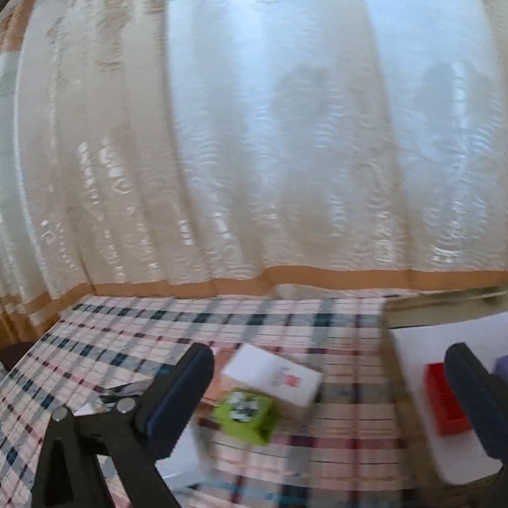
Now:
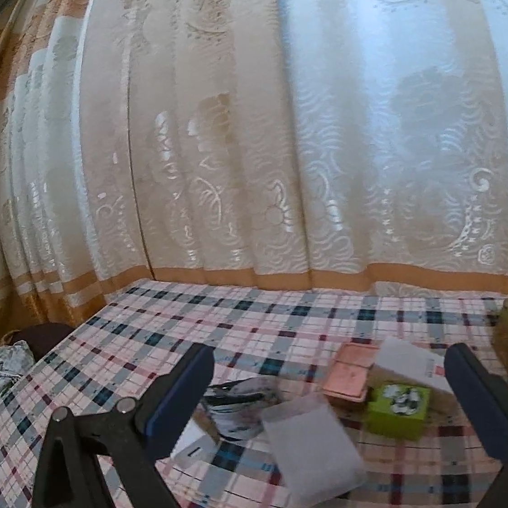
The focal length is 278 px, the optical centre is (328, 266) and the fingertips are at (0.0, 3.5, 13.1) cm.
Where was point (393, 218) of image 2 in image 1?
[282, 221]
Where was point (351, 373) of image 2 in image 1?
[216, 379]
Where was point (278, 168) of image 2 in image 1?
[168, 188]
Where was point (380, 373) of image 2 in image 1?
[228, 380]
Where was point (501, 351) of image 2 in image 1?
[385, 357]
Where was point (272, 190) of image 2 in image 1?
[166, 208]
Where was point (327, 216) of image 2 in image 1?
[212, 228]
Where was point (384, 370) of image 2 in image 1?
[229, 377]
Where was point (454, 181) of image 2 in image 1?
[334, 178]
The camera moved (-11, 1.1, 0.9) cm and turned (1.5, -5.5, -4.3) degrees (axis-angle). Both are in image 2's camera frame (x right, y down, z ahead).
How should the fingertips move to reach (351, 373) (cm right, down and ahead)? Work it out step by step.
In image 1: (216, 379)
Lens distortion: too large to triangulate
Depth by eye ≈ 22.9 cm
Right of the camera ≈ 2.1 cm
Down from the camera ≈ 9.3 cm
From the fingertips = (right, down, depth) − fingertips = (2.1, 9.3, 22.9) − (0.0, 3.5, 13.1) = (2.1, 5.8, 9.8) cm
If I closed now, would that point be between the fingertips? no
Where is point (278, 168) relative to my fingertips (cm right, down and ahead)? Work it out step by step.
In image 1: (168, 188)
Lens distortion: too large to triangulate
Depth by eye ≈ 32.5 cm
Right of the camera ≈ -6.2 cm
Down from the camera ≈ -12.2 cm
From the fingertips = (right, down, depth) − fingertips = (-6.2, -12.2, 32.5) − (0.0, 3.5, 13.1) = (-6.2, -15.7, 19.4) cm
If I closed now, would that point be between the fingertips? no
